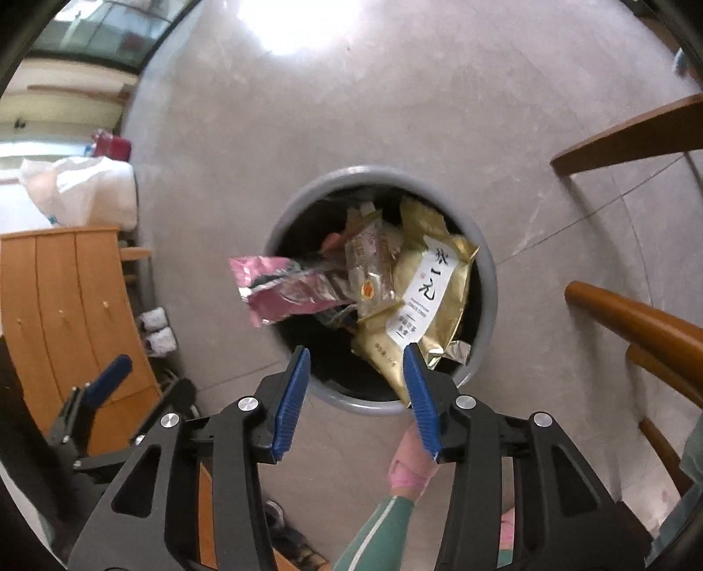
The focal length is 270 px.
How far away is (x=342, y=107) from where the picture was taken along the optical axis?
0.446 meters

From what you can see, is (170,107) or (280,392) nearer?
(280,392)

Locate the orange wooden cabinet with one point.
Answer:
(66, 316)

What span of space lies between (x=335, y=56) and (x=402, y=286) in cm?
54.9

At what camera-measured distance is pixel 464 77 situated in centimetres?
35.0

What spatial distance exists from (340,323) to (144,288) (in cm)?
97.4

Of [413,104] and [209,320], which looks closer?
[413,104]

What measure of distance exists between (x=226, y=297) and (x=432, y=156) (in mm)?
564

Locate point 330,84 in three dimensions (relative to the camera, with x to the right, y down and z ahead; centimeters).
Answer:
(-5.4, -42.4, 44.8)

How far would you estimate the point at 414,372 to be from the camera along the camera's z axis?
0.098m

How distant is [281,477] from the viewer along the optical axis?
26.26 inches

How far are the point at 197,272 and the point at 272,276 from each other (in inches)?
22.24

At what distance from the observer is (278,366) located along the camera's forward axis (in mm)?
593

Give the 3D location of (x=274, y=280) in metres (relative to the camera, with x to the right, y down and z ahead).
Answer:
(-0.074, -0.006, 0.235)

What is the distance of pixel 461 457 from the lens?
0.061 metres

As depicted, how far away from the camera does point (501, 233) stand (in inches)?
14.71

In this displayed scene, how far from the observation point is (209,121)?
0.589m

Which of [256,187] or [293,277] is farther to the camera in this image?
[256,187]
